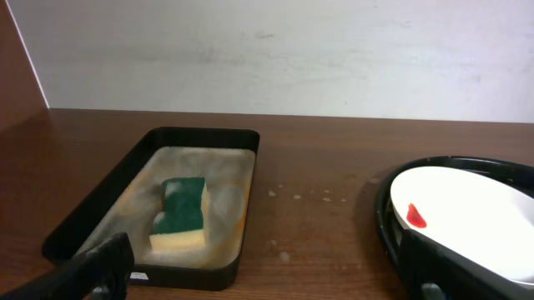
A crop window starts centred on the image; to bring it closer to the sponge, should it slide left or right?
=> left
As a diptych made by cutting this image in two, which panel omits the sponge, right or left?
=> right
